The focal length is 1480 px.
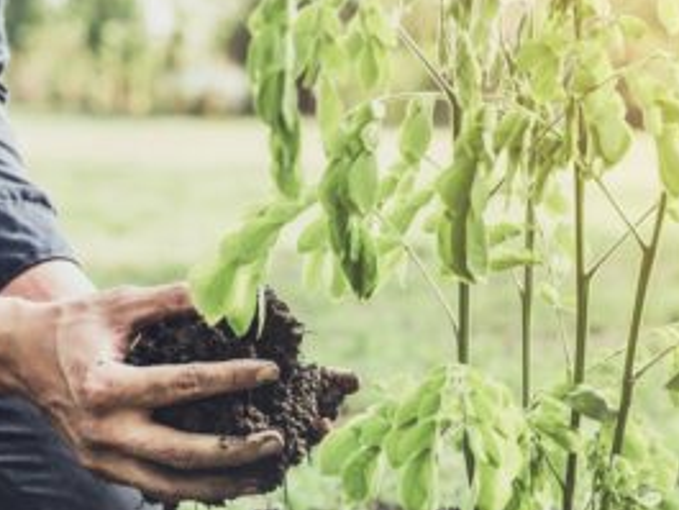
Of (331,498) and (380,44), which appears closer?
(380,44)

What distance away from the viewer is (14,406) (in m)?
3.17

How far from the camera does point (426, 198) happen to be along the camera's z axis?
202 centimetres

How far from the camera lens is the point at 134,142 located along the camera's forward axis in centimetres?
2454

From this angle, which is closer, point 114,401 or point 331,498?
point 114,401

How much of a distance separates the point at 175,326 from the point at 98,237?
8.44 meters

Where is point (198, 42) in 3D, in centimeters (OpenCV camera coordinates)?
(-451, -680, 4778)

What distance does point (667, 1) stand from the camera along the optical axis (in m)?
2.08

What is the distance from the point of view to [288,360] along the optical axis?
2.28 meters

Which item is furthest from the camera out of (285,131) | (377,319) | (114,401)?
(377,319)

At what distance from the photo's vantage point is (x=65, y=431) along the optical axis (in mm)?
2260

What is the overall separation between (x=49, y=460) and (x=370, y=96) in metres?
1.49

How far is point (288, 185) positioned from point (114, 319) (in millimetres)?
484

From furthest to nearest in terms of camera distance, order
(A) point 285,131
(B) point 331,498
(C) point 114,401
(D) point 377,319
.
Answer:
(D) point 377,319 → (B) point 331,498 → (C) point 114,401 → (A) point 285,131

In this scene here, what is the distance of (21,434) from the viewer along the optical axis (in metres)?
3.13

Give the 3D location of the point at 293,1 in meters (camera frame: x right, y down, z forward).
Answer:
(-0.06, -0.31, 1.80)

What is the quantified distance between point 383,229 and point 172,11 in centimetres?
4215

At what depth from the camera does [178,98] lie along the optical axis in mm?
46120

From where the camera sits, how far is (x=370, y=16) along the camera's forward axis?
185cm

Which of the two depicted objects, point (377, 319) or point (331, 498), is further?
point (377, 319)

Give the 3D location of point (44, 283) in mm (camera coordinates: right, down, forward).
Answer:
(-571, 55, 2888)

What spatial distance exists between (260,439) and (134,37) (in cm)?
3951

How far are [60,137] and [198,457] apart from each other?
78.7ft
